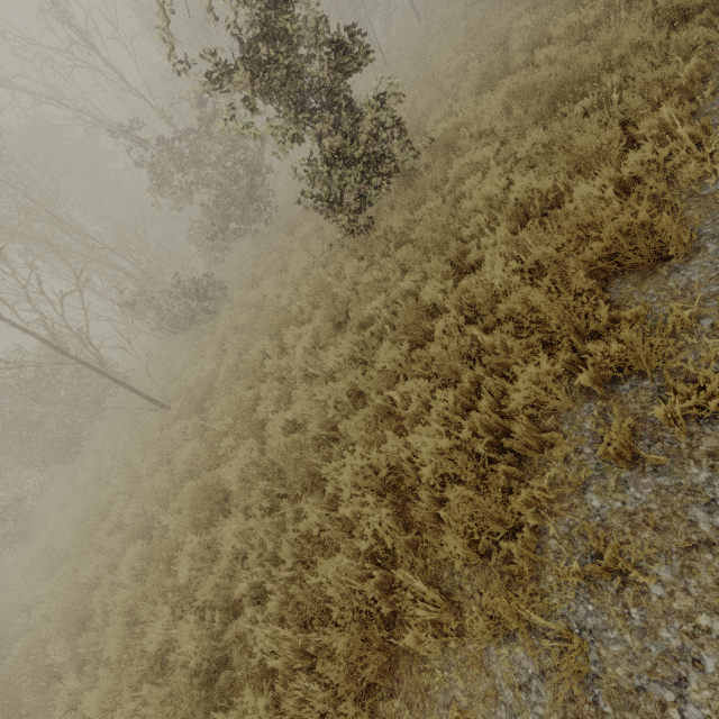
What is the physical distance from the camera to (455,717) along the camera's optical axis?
241 cm

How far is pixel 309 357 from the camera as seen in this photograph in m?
6.57

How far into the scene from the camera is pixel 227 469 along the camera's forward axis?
5727 millimetres

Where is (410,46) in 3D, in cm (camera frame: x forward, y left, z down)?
(1766, -251, -1537)

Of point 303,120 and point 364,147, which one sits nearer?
point 303,120

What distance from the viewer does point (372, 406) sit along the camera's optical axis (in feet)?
16.0

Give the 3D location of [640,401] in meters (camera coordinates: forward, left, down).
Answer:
(2.80, -2.19, 0.33)

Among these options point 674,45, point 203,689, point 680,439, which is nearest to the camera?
point 680,439

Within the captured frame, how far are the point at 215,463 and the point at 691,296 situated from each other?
762 centimetres

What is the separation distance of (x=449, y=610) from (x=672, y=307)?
313cm

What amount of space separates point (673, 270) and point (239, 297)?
36.5 ft

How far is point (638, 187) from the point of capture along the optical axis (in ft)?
11.6

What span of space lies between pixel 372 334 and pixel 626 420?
13.9ft

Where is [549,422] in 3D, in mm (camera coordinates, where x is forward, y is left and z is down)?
(3232, -1712, 571)

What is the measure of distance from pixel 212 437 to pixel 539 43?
1060cm

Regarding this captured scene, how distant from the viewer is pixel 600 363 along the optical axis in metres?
3.00

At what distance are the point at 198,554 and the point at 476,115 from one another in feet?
32.5

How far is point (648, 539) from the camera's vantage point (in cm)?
233

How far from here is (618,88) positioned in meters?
5.11

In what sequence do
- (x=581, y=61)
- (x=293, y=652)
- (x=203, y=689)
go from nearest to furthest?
(x=293, y=652) → (x=203, y=689) → (x=581, y=61)

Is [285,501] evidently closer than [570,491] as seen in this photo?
No

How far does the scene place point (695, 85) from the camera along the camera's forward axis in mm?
4262

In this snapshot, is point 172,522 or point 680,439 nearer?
point 680,439
